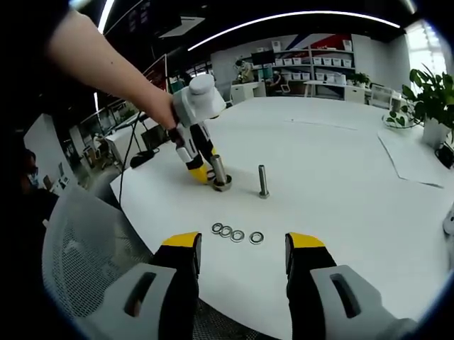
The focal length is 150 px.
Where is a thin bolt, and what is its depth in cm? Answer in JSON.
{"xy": [216, 162], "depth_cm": 25.8}
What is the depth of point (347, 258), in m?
0.12
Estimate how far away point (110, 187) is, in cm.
41.7
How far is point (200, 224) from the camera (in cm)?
22.5
